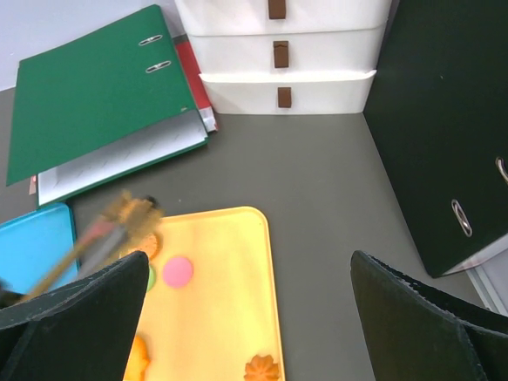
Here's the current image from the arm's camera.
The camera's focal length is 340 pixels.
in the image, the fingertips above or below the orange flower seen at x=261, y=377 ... Above.
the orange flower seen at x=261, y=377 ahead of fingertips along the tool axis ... 3 cm.
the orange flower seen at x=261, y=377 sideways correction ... Right: 1 cm.
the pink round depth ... 48 cm.
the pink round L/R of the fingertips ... Left.
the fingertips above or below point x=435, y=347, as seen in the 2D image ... Above.
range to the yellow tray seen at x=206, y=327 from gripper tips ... 34 cm.
